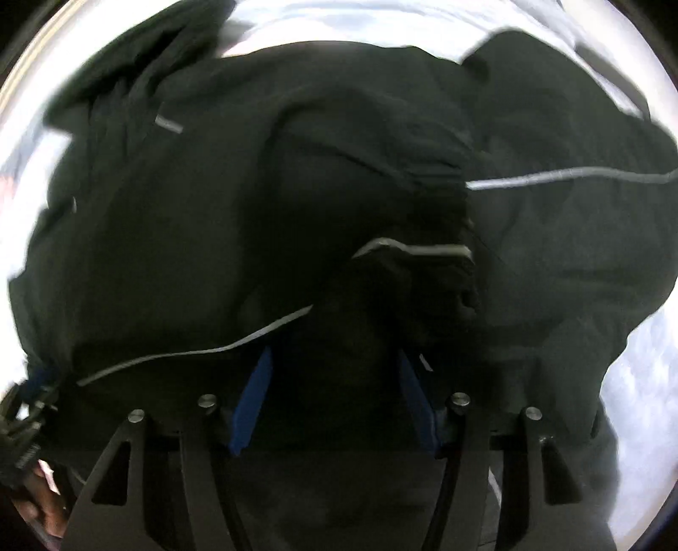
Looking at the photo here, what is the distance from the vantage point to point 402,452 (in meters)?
0.092

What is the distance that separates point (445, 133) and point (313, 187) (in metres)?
0.073

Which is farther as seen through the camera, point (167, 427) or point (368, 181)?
point (368, 181)

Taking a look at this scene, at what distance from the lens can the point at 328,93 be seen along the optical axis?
12.4 centimetres

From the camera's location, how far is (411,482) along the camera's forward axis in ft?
0.281

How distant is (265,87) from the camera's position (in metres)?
0.130

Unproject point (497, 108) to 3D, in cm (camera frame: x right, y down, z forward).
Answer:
(9.7, -10.4, 11.0)

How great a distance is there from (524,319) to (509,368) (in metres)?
0.023

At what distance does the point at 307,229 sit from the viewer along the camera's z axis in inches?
4.48

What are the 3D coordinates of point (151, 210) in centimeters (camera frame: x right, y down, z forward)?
(-11.2, -4.2, 12.5)

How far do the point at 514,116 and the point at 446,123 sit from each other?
2.03 inches

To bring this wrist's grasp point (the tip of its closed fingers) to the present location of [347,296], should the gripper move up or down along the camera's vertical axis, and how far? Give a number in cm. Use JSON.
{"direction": "up", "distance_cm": 3.1}

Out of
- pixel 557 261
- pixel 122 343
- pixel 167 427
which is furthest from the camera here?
pixel 122 343

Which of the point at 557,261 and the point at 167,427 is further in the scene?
the point at 557,261

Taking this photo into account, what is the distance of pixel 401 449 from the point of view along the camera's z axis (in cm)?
9.3

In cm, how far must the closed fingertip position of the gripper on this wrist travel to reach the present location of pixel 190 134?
16.2

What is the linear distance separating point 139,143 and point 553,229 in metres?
0.263

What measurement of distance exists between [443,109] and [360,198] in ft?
0.245

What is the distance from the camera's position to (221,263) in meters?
0.114

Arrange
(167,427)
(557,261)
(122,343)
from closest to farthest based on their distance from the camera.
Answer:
(167,427)
(557,261)
(122,343)

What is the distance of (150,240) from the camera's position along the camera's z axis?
0.122 m

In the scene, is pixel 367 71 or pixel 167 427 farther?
pixel 367 71

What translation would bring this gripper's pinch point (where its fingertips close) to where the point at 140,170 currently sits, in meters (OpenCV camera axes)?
(-0.135, -0.112, 0.001)

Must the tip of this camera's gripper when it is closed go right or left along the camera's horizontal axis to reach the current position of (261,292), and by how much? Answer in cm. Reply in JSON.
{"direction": "left", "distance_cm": 3.4}

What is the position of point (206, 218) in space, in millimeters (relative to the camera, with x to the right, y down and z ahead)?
(-66, -32, 119)

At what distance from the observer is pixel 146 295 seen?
0.116 meters

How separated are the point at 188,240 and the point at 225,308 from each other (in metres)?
0.043
